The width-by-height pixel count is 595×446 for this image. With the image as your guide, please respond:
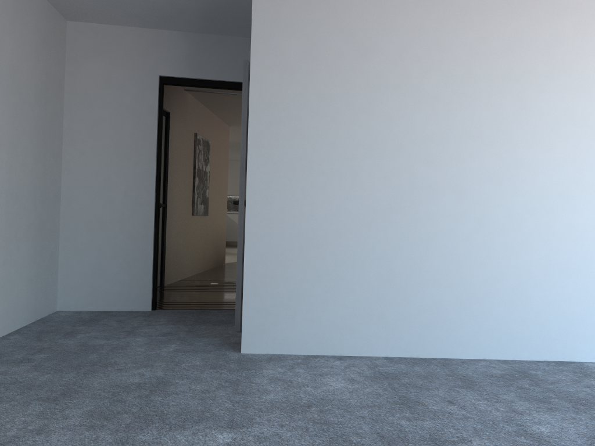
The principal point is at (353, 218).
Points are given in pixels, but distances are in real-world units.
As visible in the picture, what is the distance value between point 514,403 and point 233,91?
5.47m

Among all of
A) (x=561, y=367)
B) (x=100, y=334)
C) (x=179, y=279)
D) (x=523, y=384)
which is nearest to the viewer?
(x=523, y=384)

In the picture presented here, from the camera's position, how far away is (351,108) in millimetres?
3241

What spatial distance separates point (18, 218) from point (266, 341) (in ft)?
6.65

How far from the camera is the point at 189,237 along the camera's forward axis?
7.11 m

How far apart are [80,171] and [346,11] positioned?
2748mm

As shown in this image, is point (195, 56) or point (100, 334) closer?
point (100, 334)

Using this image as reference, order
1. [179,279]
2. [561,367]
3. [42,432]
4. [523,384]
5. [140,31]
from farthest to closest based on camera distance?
[179,279]
[140,31]
[561,367]
[523,384]
[42,432]

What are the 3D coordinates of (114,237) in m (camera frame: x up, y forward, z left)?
(-0.17, 4.47, 2.09)

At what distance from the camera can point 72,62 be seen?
441 cm

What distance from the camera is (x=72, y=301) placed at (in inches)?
174

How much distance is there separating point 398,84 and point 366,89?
0.67 feet

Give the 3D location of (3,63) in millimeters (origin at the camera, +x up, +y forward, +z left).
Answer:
(1017, 3355, 2296)

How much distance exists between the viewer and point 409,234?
325 cm

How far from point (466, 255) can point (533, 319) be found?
0.60 metres

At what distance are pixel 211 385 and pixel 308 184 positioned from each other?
1.32 meters

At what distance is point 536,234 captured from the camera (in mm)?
3270

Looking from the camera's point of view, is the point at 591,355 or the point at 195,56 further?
the point at 195,56

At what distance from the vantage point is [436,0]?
3.26 m

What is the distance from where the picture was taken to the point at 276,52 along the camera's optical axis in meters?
3.23

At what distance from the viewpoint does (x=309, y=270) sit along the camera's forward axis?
10.6ft

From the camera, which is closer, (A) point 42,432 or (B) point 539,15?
(A) point 42,432

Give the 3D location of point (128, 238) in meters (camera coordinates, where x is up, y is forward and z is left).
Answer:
(-0.19, 4.49, 1.98)
